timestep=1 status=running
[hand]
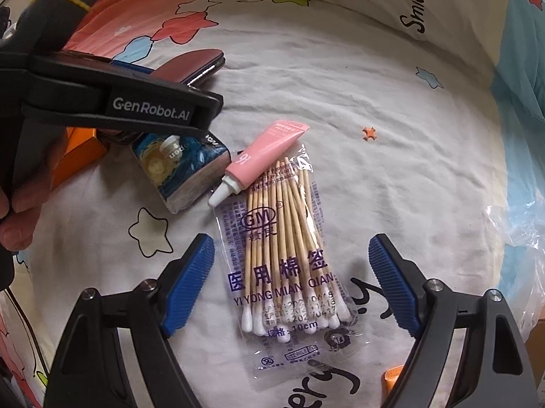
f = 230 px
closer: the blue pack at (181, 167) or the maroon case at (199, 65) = blue pack
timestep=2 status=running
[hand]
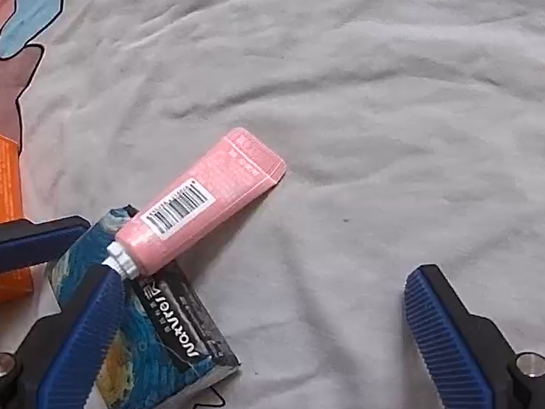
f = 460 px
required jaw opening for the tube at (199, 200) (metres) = 0.019
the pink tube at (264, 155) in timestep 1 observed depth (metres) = 0.127
